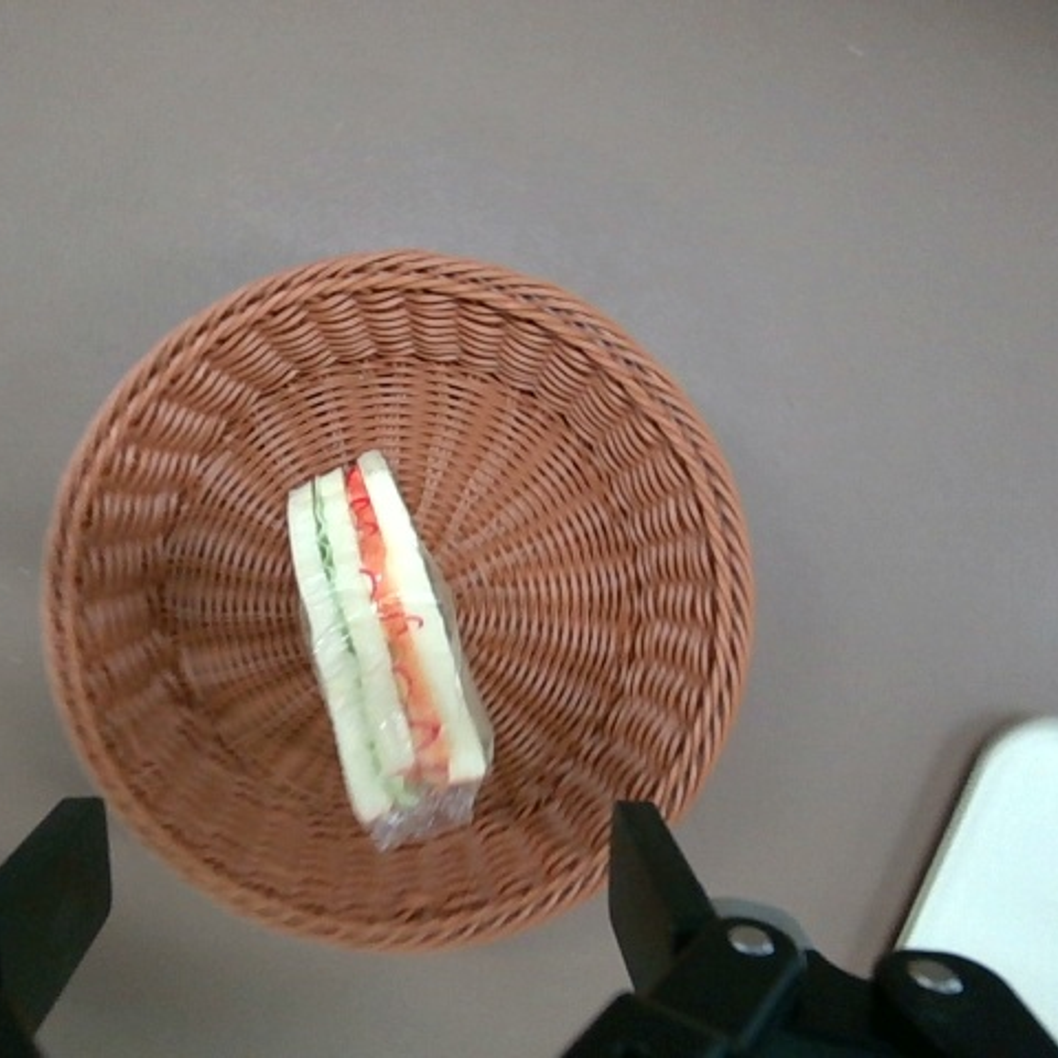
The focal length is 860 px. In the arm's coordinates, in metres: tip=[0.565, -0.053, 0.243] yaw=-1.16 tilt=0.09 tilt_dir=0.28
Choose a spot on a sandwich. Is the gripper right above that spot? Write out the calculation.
Sandwich: at (382, 651)
Going straight down, the gripper lands at: (388, 658)
Error right in the image ≈ -0.002 m
Error up in the image ≈ 0.002 m
Image right, in the arm's axes = (cos(yaw), sin(yaw)) = (cos(-1.16), sin(-1.16)) = (0.399, -0.917)
Image up, in the arm's axes = (-sin(yaw), cos(yaw)) = (0.917, 0.399)
Move = error right × image right + error up × image up = -0.002 × (0.399, -0.917) + 0.002 × (0.917, 0.399) = (0.001, 0.003) m
Goal = tip + move = (0.565, -0.053) + (0.001, 0.003) = (0.566, -0.050) m
Distance to move = √(0.001² + 0.003²) = 0.003 m
Lined up (within 0.02 m)? 0.003 < 0.02, so yes
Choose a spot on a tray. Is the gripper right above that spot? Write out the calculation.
Tray: at (1041, 882)
Going straight down, the gripper lands at: (388, 658)
Error right in the image ≈ 0.319 m
Error up in the image ≈ -0.141 m
Image right, in the arm's axes = (cos(yaw), sin(yaw)) = (cos(-1.16), sin(-1.16)) = (0.399, -0.917)
Image up, in the arm's axes = (-sin(yaw), cos(yaw)) = (0.917, 0.399)
Move = error right × image right + error up × image up = 0.319 × (0.399, -0.917) + (-0.141) × (0.917, 0.399) = (-0.002, -0.349) m
Goal = tip + move = (0.565, -0.053) + (-0.002, -0.349) = (0.563, -0.402) m
Distance to move = √((-0.002)² + (-0.349)²) = 0.349 m
Lined up (within 0.02 m)? 0.349 ≥ 0.02, so no
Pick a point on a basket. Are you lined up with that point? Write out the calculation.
Basket: at (600, 554)
Going straight down, the gripper lands at: (388, 658)
Error right in the image ≈ 0.094 m
Error up in the image ≈ 0.028 m
Image right, in the arm's axes = (cos(yaw), sin(yaw)) = (cos(-1.16), sin(-1.16)) = (0.399, -0.917)
Image up, in the arm's axes = (-sin(yaw), cos(yaw)) = (0.917, 0.399)
Move = error right × image right + error up × image up = 0.094 × (0.399, -0.917) + 0.028 × (0.917, 0.399) = (0.063, -0.075) m
Goal = tip + move = (0.565, -0.053) + (0.063, -0.075) = (0.628, -0.128) m
Distance to move = √(0.063² + (-0.075)²) = 0.098 m
Lined up (within 0.02 m)? 0.098 ≥ 0.02, so no
